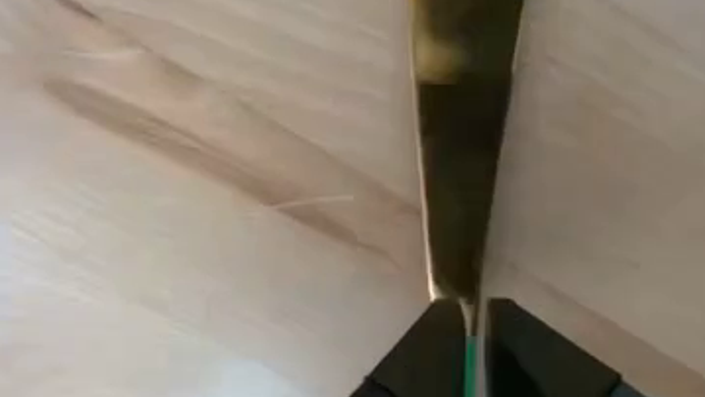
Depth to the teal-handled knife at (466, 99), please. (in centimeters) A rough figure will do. It's 10 cm away.
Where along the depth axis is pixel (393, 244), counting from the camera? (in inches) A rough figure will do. Somewhere near 4 in.
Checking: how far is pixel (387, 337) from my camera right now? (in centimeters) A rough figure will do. 11 cm or so.
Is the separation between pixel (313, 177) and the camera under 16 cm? Yes
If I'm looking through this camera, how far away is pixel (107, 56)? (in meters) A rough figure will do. I'd say 0.11 m.
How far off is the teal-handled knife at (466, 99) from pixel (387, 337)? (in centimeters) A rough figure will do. About 4 cm.
